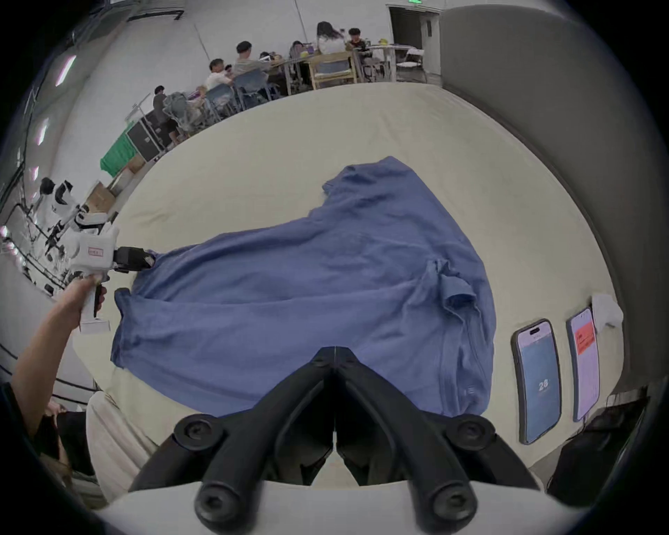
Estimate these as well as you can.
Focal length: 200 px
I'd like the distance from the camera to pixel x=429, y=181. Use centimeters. Looks like 29.7 cm.
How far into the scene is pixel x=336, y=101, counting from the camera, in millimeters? 616 mm or so.
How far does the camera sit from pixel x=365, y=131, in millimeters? Maybe 421 mm.
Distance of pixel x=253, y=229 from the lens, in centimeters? Close to 31.1 cm.
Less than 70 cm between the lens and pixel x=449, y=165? yes
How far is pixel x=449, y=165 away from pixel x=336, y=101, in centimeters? About 60.2 cm, straight-line.
